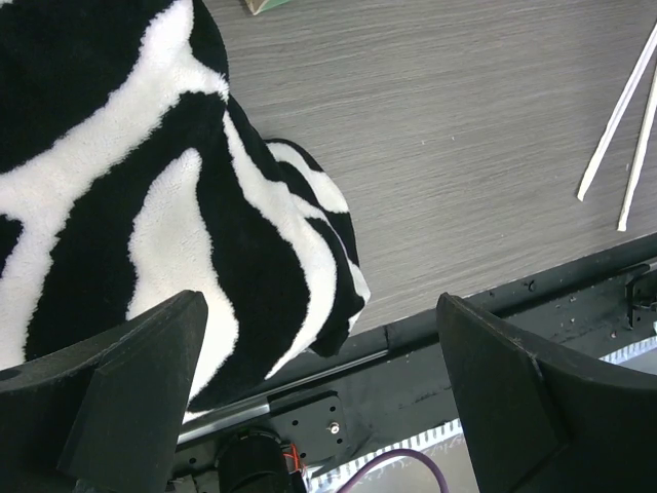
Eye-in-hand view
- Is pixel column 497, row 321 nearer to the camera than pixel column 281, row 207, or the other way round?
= pixel column 497, row 321
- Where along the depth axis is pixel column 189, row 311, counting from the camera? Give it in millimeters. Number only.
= 130
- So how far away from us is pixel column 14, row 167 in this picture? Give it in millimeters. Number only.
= 162
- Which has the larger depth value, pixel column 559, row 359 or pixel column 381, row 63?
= pixel column 381, row 63
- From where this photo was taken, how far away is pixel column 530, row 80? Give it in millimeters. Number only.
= 418
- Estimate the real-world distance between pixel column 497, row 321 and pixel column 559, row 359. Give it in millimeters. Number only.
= 26
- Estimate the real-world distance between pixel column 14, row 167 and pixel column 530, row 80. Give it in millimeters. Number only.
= 448
